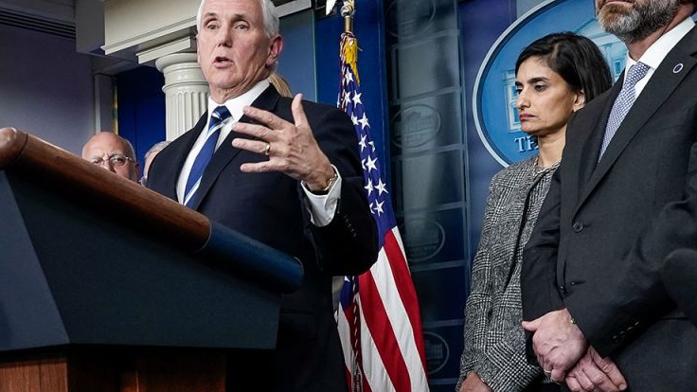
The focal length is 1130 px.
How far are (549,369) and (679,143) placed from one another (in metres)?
0.47

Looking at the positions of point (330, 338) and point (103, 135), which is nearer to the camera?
point (330, 338)

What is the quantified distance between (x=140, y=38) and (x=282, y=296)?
4.40m

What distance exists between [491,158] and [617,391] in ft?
10.4

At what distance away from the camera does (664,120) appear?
6.69 ft

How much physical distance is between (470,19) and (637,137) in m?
3.34

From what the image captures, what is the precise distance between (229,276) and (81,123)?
262 inches

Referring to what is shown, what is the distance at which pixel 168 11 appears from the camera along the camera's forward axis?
6.08m

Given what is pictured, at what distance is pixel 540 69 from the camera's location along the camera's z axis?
3.62 m

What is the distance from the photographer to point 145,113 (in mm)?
7781

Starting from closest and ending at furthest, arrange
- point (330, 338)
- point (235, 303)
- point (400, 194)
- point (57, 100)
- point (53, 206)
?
point (53, 206), point (235, 303), point (330, 338), point (400, 194), point (57, 100)

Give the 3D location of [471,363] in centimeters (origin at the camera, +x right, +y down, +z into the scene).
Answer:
(37, 50, 338)

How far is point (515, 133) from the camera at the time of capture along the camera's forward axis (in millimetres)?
4954

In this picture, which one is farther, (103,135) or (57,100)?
(57,100)

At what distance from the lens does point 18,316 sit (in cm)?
148

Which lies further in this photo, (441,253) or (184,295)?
(441,253)

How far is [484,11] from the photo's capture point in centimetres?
526

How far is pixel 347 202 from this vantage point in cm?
199

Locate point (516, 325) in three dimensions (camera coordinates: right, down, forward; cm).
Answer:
(49, 37, 328)

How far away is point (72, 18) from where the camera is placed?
311 inches

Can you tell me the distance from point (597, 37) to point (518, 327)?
1.86 m

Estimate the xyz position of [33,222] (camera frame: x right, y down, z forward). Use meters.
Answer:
(-0.38, 0.03, 1.41)

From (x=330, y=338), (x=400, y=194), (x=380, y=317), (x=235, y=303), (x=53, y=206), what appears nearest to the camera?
(x=53, y=206)
